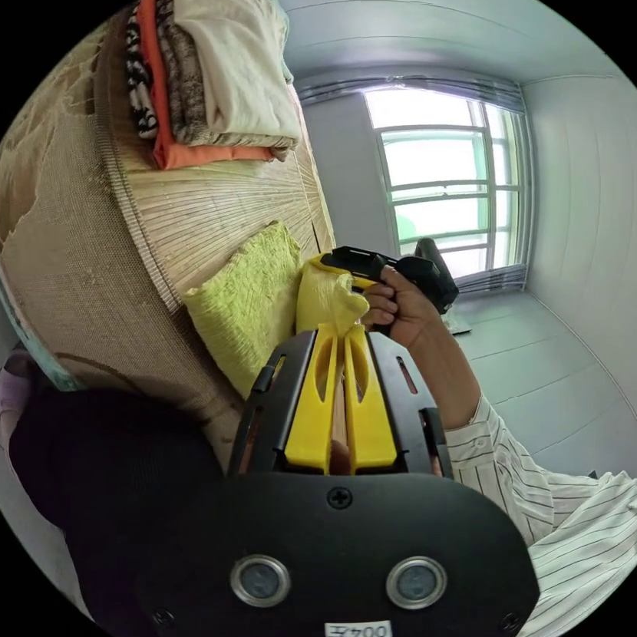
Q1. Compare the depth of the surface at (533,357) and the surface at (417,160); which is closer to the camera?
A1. surface at (533,357)

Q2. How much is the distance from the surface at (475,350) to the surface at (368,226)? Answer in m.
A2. 2.13

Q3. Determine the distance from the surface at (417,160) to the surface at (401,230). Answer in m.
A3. 1.01

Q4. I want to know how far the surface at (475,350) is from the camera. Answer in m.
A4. 2.25

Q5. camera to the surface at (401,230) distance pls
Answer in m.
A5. 2.76

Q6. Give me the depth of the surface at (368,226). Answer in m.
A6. 2.68

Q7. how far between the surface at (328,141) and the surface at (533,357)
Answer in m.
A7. 3.68

